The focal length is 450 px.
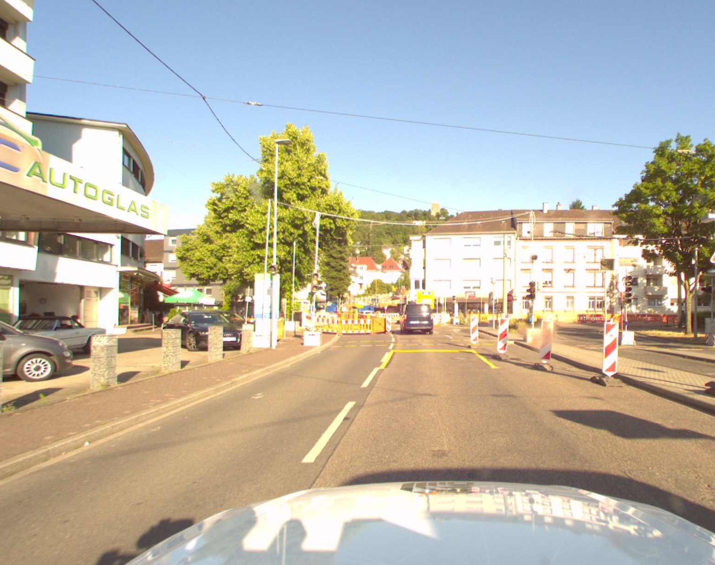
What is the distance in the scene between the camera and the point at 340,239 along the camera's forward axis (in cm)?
3382

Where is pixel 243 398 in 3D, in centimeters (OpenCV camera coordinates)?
(-199, 212, 853)

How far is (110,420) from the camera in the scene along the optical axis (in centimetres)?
682

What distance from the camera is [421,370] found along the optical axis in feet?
36.9

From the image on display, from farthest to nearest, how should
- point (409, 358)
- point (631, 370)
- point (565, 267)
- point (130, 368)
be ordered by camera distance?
point (565, 267)
point (409, 358)
point (130, 368)
point (631, 370)

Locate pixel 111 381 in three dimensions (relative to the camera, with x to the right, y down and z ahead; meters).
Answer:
(-4.60, 1.91, 9.44)

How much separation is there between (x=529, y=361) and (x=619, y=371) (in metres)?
3.79

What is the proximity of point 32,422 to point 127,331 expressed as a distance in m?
23.1

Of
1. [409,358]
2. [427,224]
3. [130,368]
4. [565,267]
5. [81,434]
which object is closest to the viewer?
[81,434]

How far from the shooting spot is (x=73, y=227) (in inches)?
547

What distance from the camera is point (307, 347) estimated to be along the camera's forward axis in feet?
61.7

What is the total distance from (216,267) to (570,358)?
44302 mm

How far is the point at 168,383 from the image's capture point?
10.1 meters

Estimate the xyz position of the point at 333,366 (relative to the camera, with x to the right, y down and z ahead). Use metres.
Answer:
(-0.55, 2.33, 12.68)

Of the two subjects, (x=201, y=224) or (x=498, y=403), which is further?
(x=201, y=224)

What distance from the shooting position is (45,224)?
14.0m

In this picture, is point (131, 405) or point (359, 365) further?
point (359, 365)

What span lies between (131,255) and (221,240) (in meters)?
19.4

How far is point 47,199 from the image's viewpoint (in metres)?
9.84

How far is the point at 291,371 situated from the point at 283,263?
19942 millimetres

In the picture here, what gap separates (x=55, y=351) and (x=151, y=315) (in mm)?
34812

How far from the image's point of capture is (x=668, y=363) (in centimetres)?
1182

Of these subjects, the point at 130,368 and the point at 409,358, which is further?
the point at 409,358
